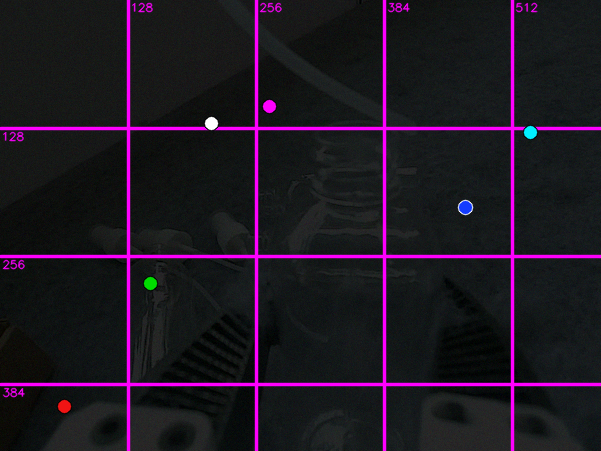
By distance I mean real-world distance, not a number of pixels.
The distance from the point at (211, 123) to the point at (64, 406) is 302 mm.
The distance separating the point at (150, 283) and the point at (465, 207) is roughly 219 mm.
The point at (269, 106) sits 452 mm from the camera.
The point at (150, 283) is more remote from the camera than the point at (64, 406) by 57 mm.
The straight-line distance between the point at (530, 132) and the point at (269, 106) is 251 mm.
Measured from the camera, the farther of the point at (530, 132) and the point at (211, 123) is the point at (211, 123).
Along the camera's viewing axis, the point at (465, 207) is 281 mm out.
